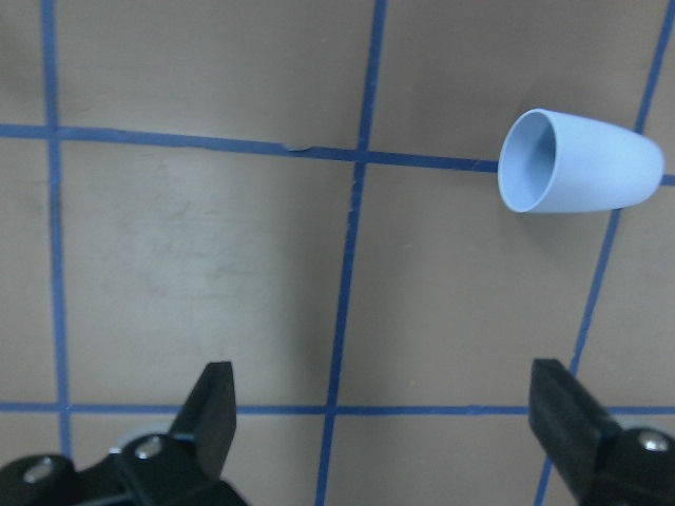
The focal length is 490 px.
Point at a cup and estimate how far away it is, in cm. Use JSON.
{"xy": [563, 162], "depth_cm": 34.8}
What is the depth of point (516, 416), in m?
0.500
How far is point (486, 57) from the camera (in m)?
0.395
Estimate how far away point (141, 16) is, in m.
0.357
